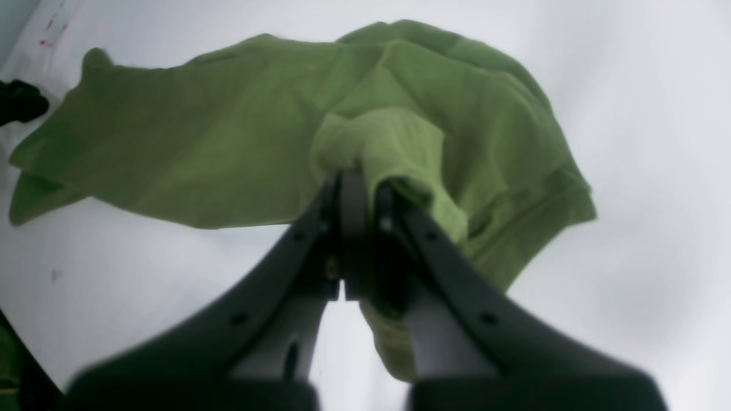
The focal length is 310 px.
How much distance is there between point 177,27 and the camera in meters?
0.409

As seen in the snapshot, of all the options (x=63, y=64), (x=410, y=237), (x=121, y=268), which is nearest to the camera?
(x=410, y=237)

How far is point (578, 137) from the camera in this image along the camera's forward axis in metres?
0.240

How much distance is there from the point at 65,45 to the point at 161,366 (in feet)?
2.204

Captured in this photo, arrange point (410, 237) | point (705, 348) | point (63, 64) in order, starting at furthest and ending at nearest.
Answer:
point (63, 64) → point (705, 348) → point (410, 237)

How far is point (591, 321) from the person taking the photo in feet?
0.694

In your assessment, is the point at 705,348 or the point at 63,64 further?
the point at 63,64

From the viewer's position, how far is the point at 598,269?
0.713 ft

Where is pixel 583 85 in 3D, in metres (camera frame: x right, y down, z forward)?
(0.173, -0.096, 0.248)

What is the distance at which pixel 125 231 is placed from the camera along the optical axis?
35.1 cm

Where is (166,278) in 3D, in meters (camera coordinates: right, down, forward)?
(-0.205, 0.075, 0.320)

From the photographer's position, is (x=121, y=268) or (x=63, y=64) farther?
(x=63, y=64)

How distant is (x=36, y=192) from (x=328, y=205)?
1.611 feet

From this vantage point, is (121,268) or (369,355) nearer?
(369,355)

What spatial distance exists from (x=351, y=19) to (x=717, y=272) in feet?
1.201

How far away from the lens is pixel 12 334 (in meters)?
0.368

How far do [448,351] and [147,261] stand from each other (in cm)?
36.7

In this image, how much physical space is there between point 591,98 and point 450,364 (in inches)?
10.50

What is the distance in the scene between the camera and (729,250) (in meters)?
0.199

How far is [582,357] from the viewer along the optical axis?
5.1 centimetres

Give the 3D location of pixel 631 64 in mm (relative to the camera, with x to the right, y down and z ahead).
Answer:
(207, -111, 241)

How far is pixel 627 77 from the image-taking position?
9.44 inches

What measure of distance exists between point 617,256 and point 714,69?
15.7cm
